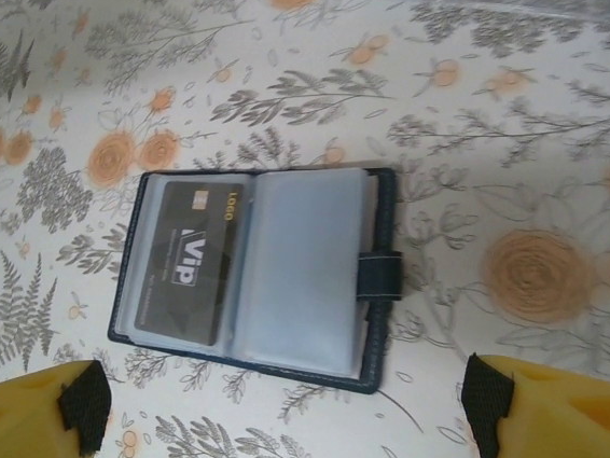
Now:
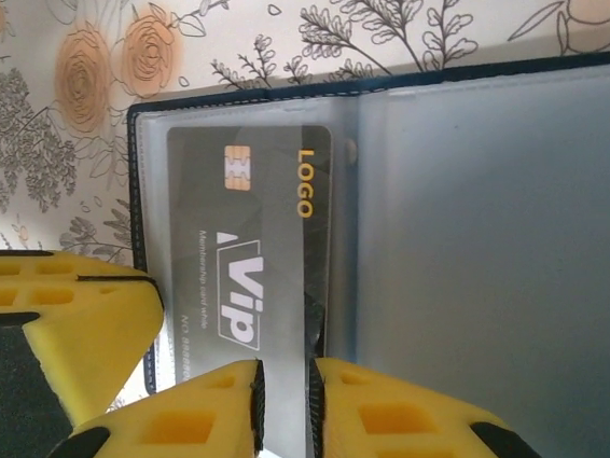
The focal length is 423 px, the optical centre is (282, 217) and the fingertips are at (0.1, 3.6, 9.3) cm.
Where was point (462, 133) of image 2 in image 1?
[294, 190]
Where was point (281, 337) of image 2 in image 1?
[207, 277]
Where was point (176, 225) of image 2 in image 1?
[159, 227]
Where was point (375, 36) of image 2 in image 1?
[267, 157]
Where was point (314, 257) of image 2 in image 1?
[229, 237]
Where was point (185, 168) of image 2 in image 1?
[172, 200]
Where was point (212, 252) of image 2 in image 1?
[178, 239]
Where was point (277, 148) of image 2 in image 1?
[220, 192]
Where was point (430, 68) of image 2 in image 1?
[284, 169]
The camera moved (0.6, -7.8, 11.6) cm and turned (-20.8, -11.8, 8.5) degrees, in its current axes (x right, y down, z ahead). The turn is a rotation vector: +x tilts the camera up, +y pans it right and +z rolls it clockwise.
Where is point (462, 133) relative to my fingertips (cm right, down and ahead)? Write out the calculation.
Same point in image 1: (294, 190)
Lens distortion: small
Corrected for the turn = (294, 190) rotated by (20.8, 11.8, -8.5) degrees = (372, 13)
Parallax in y = 13 − 133 = -120 px
Pixels from centre = 13 − 217 = -204 px
Depth = (focal length × move down − pixels from centre × move ahead) ÷ parallax = (423 × (-7.8) − (-204) × 11.6) ÷ (-120) = (-3299.4 − (-2366.4)) ÷ (-120) = -933 ÷ (-120) = 7.8 cm
Right of the camera = (x − centre x) × depth ÷ focal length = (462 − 282) × 7.8 ÷ 423 = 3.3 cm
Down from the camera = (y − centre y) × depth ÷ focal length = (133 − 217) × 7.8 ÷ 423 = -1.5 cm
From the fingertips = (right, down, depth) − fingertips = (3.3, -1.5, 7.8) − (0.1, 3.6, 9.3) = (3.2, -5.1, -1.5) cm
Would the fingertips close on that exact spot? no
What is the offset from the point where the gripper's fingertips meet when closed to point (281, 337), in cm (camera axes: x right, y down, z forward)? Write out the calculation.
Same point in image 1: (207, 277)
Lens distortion: small
Corrected for the turn = (207, 277) rotated by (20.8, 11.8, -8.5) degrees = (293, 126)
Parallax in y = 126 − 337 = -211 px
Pixels from centre = 126 − 217 = -91 px
Depth = (focal length × move down − pixels from centre × move ahead) ÷ parallax = (423 × (-7.8) − (-91) × 11.6) ÷ (-211) = (-3299.4 − (-1055.6)) ÷ (-211) = -2243.8 ÷ (-211) = 10.6 cm
Right of the camera = (x − centre x) × depth ÷ focal length = (281 − 282) × 10.6 ÷ 423 = 0.0 cm
Down from the camera = (y − centre y) × depth ÷ focal length = (337 − 217) × 10.6 ÷ 423 = 3.0 cm
From the fingertips = (right, down, depth) − fingertips = (0.0, 3.0, 10.6) − (0.1, 3.6, 9.3) = (-0.1, -0.6, 1.3) cm
Would the fingertips close on that exact spot? maybe
